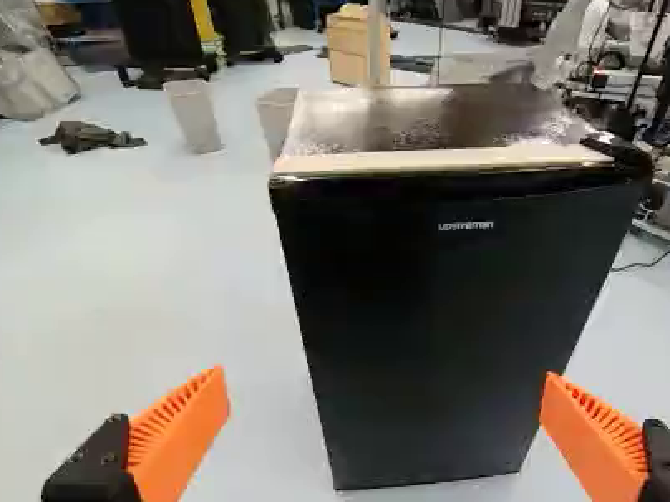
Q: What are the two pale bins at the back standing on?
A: the light-coloured floor
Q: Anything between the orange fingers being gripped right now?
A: no, nothing is gripped
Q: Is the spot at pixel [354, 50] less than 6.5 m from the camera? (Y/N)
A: Y.
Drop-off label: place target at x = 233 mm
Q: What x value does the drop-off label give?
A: The label gives x = 233 mm.
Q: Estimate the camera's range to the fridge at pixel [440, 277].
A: Approx. 0.54 m.
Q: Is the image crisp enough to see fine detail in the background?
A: No, the background is soft and a bit blurry.
